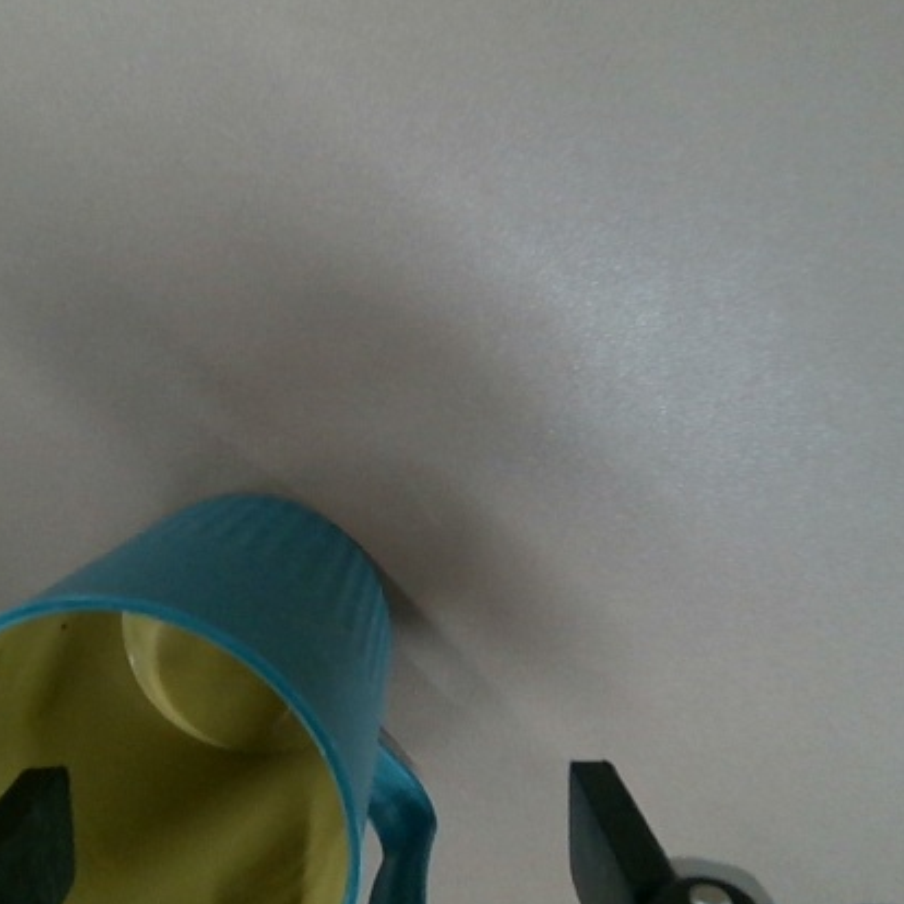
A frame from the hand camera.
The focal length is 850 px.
**Question:** Please say if the cup is on the left or right of the tool.
**Answer:** left

**Question:** What is the distance between the camera and the cup? (in cm) Roughly is fine.
**Answer:** 23

